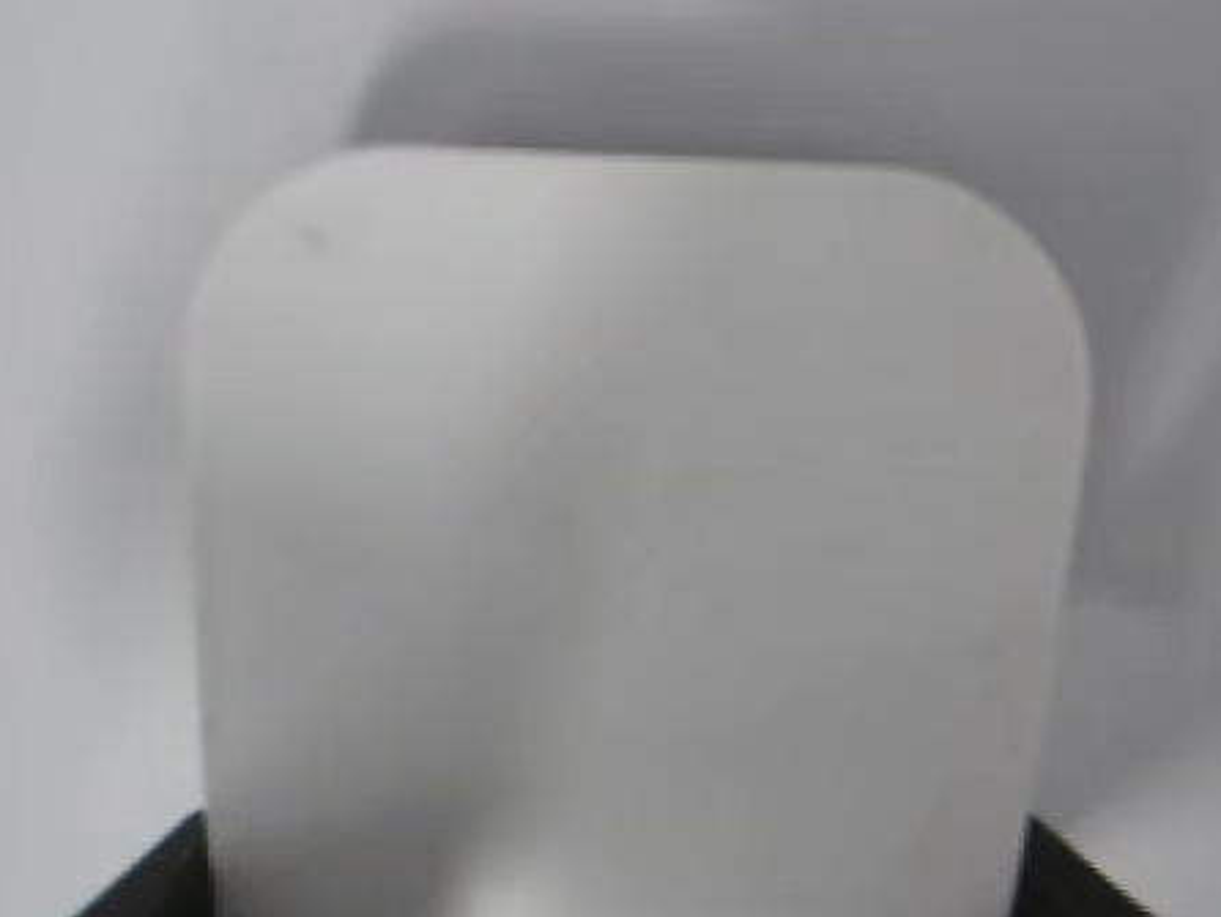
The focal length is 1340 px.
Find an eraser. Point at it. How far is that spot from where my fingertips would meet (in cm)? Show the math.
Where the fingertips would meet: at (595, 888), depth ≈ 12.1 cm
Eraser: at (631, 548), depth ≈ 9.8 cm
Forward = object depth - fingertip depth = 9.8 - 12.1 = -2.3 cm
Right of the fingertips ≈ 0.3 cm
Down from the fingertips ≈ -3.0 cm
Total distance = √(forward² + right² + down²) = √((-2.3)² + 0.3² + (-3.0)²) = 3.8 cm
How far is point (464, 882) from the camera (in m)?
0.106
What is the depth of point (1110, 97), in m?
0.111
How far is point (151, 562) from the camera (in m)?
0.136
